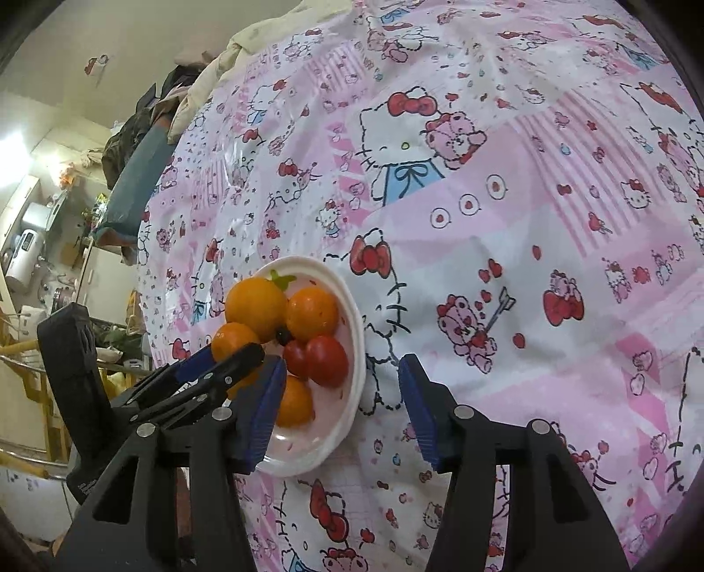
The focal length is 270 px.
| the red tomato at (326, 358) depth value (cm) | 18.8 |
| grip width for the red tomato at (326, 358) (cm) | 3.0 |
